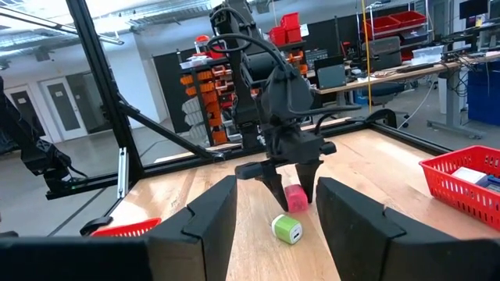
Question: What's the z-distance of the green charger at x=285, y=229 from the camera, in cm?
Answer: Depth: 35.6cm.

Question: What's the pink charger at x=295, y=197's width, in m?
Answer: Roughly 0.035m.

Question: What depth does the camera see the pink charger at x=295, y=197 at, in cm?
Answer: Close to 42.7cm.

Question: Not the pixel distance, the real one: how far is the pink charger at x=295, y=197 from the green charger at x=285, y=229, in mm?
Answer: Roughly 81mm in a straight line.

